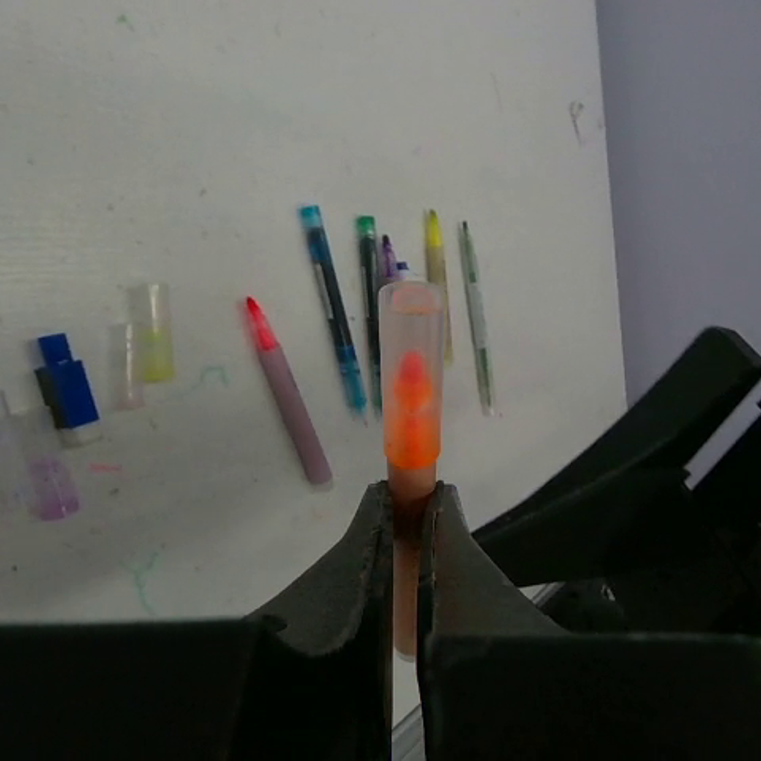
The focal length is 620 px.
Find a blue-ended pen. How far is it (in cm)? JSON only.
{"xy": [311, 221], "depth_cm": 32.2}
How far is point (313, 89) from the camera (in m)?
0.33
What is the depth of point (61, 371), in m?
0.21
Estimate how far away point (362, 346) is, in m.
0.36
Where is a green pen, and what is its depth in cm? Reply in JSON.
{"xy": [478, 321], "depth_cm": 45.7}
